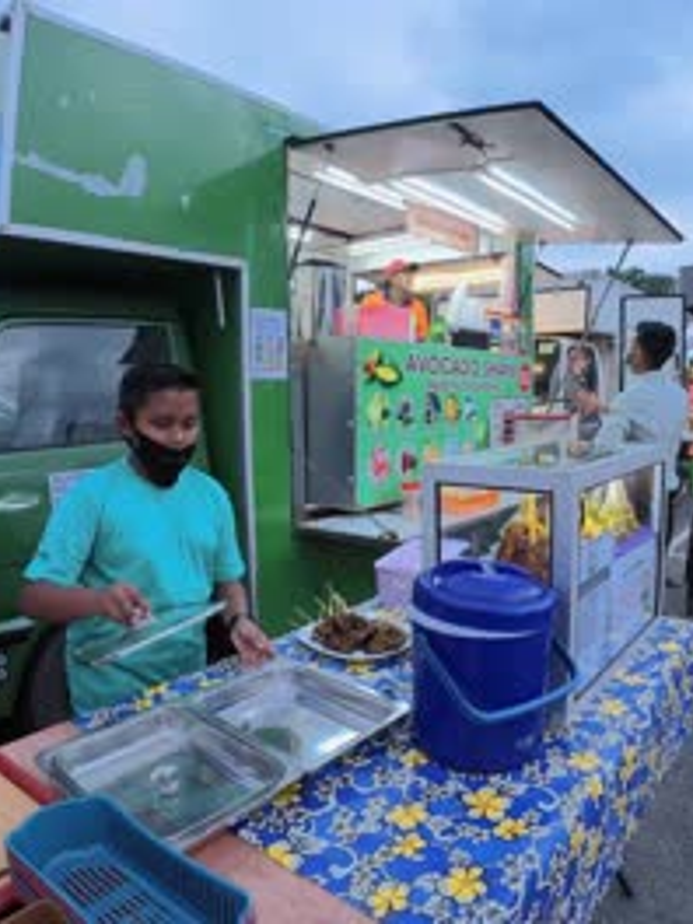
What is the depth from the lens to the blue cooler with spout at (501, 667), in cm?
129.3
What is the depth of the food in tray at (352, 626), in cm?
193.6
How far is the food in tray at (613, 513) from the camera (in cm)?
184.6
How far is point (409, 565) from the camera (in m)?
2.271
